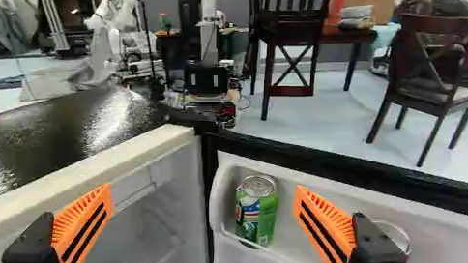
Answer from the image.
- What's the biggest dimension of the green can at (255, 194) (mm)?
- It measures roughly 108mm.
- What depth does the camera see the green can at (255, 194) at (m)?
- I'd estimate 0.336m.
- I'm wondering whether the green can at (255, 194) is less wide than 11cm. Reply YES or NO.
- YES
